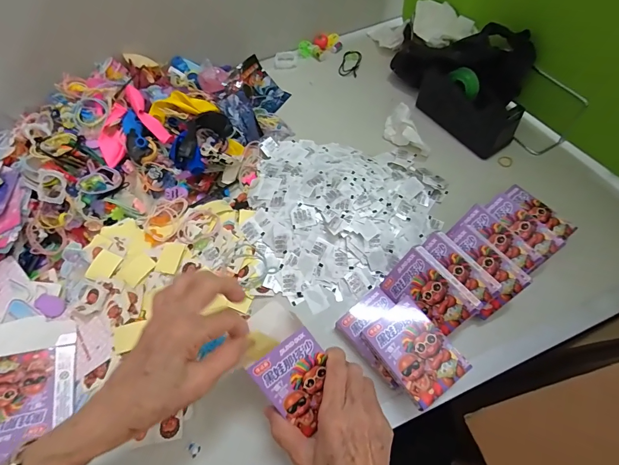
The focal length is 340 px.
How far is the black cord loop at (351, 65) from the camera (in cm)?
62.8
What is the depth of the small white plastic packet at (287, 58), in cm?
63.8
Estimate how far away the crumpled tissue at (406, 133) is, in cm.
51.9
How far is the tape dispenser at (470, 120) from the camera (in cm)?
51.1
